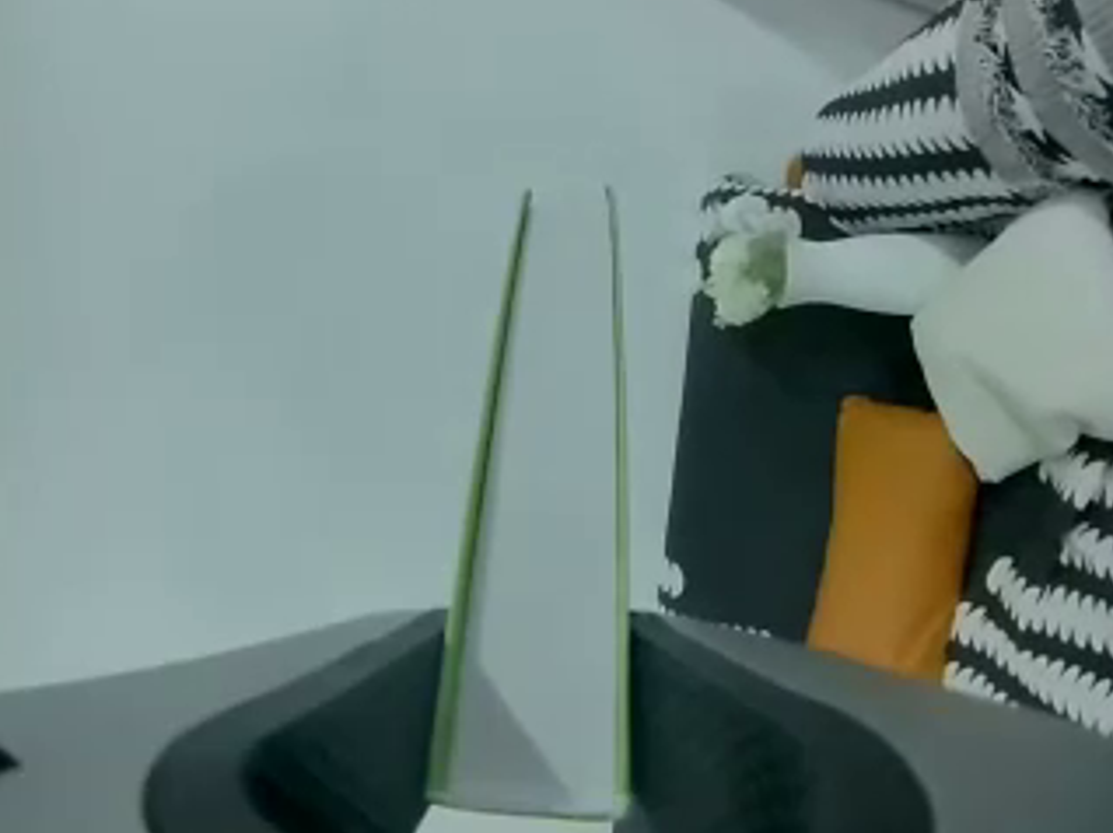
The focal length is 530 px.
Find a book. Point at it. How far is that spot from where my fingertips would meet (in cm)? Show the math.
Where the fingertips would meet: at (522, 614), depth ≈ 10.7 cm
Book: at (540, 530), depth ≈ 11.6 cm
Forward = object depth - fingertip depth = 11.6 - 10.7 = 0.9 cm
Right of the fingertips ≈ 0.4 cm
Down from the fingertips ≈ -1.6 cm
Total distance = sqrt(forward^2 + right^2 + down^2) = sqrt(0.9^2 + 0.4^2 + (-1.6)^2) = 1.9 cm
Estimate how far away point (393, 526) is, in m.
0.68
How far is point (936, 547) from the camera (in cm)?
43.3
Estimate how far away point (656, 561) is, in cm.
68.6
